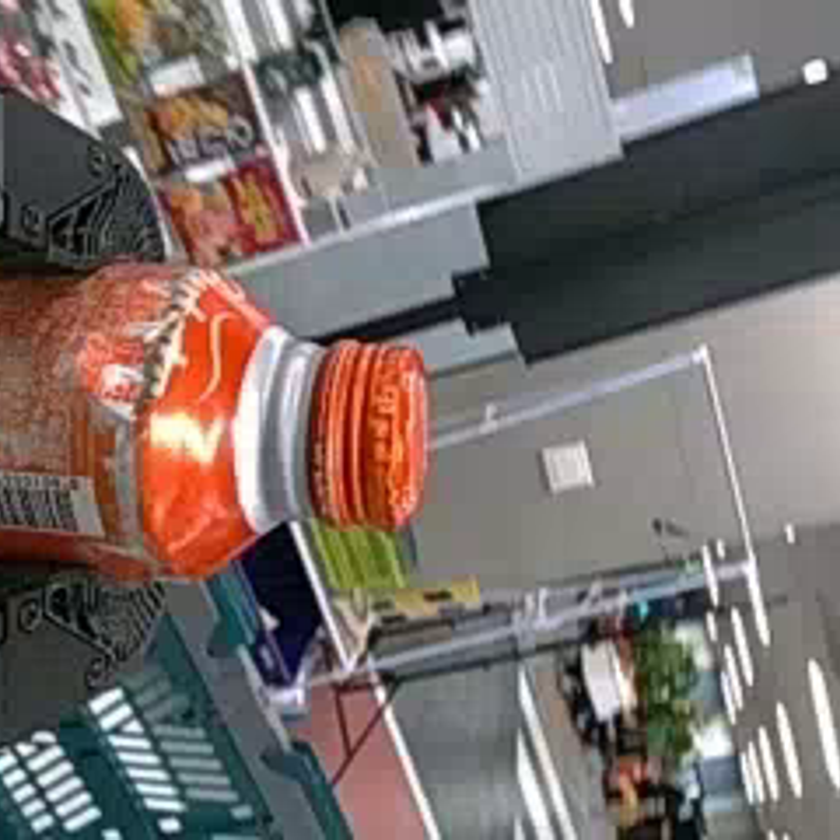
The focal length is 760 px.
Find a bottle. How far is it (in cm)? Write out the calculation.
Location: (96, 421)
Edges: (113, 572), (117, 267)
Size in the image = √((117 - 113)² + (572 - 267)²) = 305 px
Physical size ≈ 5.8 cm
Depth = focal length × physical size / size in the image = 760 × 5.8 / 305 = 14.5 cm
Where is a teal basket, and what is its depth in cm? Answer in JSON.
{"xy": [173, 761], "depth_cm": 48.8}
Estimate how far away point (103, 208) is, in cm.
15.0
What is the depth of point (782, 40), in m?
3.559
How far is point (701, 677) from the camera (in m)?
6.397
